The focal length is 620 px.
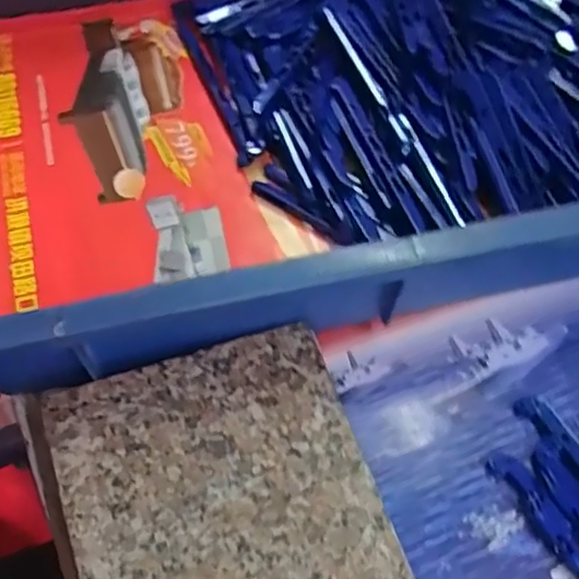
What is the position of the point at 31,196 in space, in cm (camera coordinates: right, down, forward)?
(-15.0, -4.9, 37.1)

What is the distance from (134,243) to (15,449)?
0.174m

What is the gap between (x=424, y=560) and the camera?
10.39 inches

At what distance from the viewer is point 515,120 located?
1.235ft

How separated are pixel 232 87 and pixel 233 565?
0.295 meters

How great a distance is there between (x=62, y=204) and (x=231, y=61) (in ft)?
0.467

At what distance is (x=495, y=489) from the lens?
0.285m

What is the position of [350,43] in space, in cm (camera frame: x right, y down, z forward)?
(3.5, -14.0, 41.6)

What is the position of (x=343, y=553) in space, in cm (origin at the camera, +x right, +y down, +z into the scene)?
(2.3, 11.2, 24.3)

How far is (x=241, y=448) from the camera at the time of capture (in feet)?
0.880

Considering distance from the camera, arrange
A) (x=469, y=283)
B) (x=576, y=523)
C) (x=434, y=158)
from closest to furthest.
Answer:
(x=576, y=523)
(x=469, y=283)
(x=434, y=158)

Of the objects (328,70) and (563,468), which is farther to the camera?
(328,70)

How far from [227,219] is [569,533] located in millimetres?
243

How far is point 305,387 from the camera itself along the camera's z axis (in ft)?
0.938

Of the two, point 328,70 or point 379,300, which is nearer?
point 379,300

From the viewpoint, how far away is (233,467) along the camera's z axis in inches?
10.36

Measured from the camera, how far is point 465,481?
28.8 cm

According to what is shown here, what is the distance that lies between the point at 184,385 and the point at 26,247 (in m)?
0.134

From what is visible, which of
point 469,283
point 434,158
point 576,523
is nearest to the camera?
point 576,523

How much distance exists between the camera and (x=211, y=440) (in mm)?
270

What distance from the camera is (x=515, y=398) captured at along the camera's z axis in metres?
0.315

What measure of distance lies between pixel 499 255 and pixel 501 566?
0.457ft
